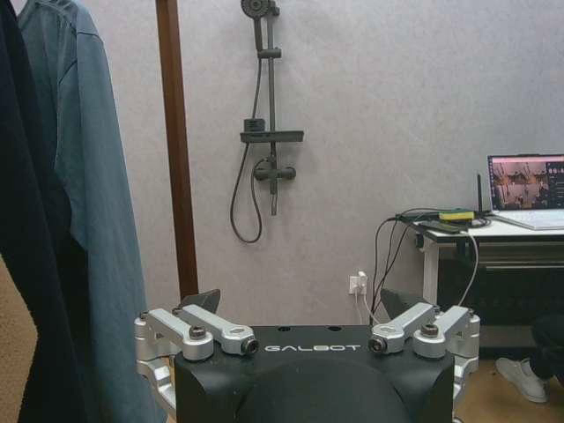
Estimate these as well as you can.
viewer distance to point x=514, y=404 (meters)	1.38
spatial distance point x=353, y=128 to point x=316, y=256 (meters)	0.63
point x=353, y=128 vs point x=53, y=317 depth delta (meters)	1.24
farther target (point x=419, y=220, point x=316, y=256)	point x=316, y=256
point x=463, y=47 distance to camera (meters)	1.50
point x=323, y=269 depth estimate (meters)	1.68
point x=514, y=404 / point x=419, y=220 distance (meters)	0.84
